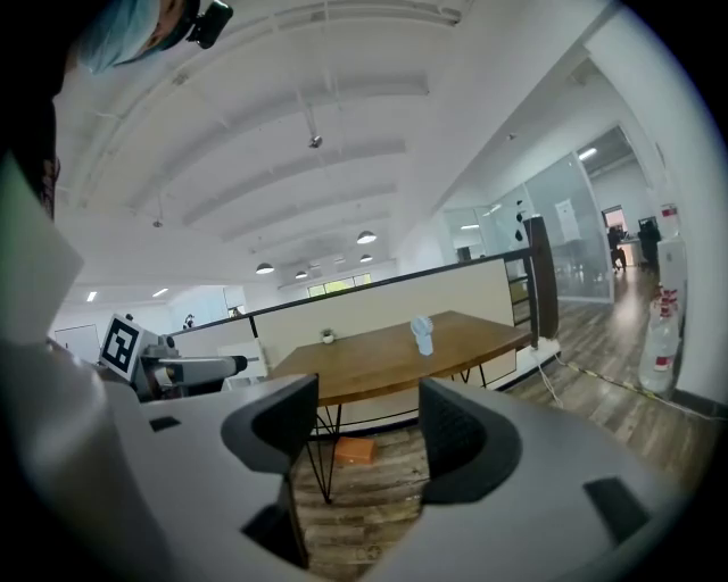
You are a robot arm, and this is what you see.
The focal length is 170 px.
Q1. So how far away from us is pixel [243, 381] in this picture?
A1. I'd say 0.930 metres.

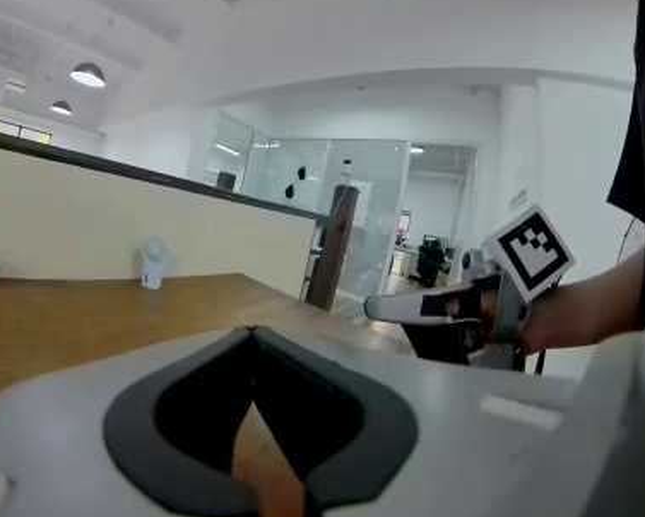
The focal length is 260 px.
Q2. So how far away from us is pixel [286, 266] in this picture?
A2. I'd say 1.194 metres.

